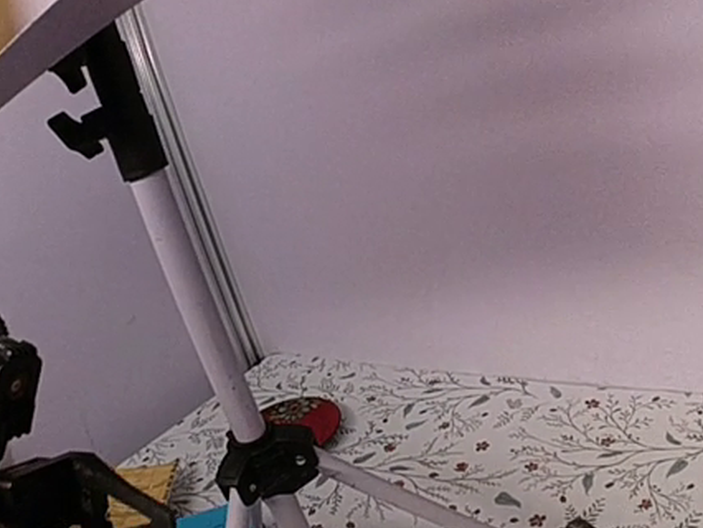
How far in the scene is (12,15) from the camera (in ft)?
0.652

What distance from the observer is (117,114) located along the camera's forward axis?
243 millimetres

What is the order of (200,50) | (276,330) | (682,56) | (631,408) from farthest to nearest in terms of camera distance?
(276,330)
(200,50)
(631,408)
(682,56)

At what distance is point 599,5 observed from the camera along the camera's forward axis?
1.561 feet

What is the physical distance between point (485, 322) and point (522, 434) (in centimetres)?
16.4

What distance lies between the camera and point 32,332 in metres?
0.752

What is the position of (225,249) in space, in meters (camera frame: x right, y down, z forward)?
(-0.229, -0.026, 1.005)

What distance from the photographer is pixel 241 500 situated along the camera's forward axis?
287 millimetres

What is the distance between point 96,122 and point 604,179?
1.632 ft

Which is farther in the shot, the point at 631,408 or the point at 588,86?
the point at 631,408

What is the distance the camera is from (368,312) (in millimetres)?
854

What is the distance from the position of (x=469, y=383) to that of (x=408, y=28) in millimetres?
469

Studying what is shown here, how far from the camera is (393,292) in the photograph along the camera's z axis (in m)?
0.804

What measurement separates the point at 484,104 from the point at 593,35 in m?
0.150

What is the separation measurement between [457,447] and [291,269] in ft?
1.373

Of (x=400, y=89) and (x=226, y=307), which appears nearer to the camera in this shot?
(x=400, y=89)

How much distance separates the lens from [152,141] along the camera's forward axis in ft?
0.828

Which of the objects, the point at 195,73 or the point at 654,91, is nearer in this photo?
the point at 654,91

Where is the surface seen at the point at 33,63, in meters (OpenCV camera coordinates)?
(-0.119, -0.077, 0.180)

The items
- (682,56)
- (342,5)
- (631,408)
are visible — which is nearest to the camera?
(682,56)

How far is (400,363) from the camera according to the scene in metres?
0.856

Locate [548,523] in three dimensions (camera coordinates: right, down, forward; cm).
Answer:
(19.3, 24.6, 47.8)

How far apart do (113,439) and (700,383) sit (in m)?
0.870
